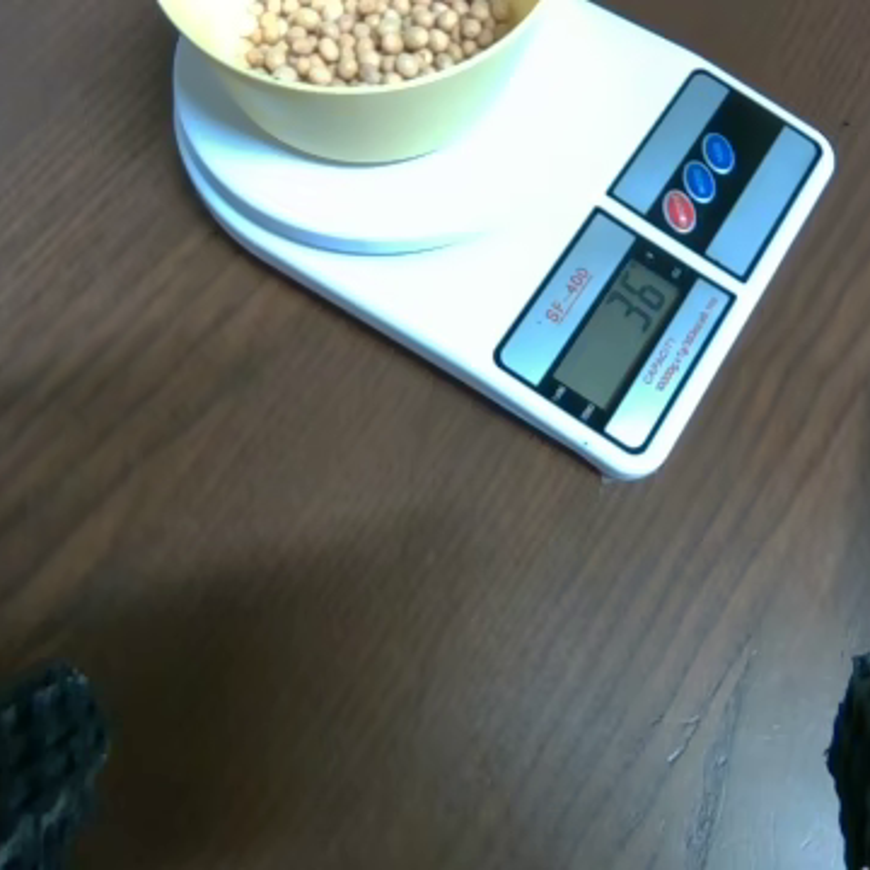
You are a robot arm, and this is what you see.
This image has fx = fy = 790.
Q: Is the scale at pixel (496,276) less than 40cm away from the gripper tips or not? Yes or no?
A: Yes
